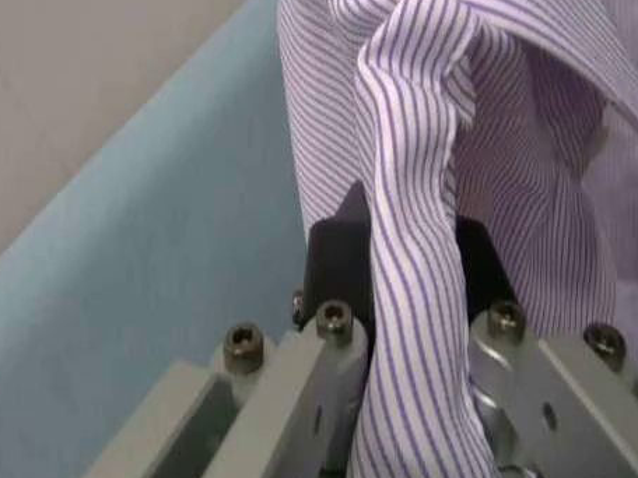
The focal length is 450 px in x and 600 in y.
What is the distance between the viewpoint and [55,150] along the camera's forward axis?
1.875ft

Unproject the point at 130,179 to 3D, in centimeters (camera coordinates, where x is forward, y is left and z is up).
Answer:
(52.8, 21.4, 5.1)

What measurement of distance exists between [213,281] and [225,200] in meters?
0.077

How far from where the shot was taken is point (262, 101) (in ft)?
1.956

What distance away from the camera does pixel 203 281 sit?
55.9 centimetres

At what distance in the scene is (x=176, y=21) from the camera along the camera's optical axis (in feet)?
2.139

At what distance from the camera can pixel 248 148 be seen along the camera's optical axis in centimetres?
58.8

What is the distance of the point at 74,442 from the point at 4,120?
0.287m

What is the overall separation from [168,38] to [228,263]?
265 mm

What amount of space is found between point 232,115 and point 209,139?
0.129 feet

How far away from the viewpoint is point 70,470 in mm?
478

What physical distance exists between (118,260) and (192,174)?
0.363 feet

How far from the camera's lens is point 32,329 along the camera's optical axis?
18.12 inches

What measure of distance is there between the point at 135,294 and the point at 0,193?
0.612ft

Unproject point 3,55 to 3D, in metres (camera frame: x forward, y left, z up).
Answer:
(0.529, 0.359, 0.158)

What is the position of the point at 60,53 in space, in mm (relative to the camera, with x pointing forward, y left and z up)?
(565, 315, 171)

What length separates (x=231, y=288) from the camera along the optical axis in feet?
1.908

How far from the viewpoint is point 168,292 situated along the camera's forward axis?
53.6 cm
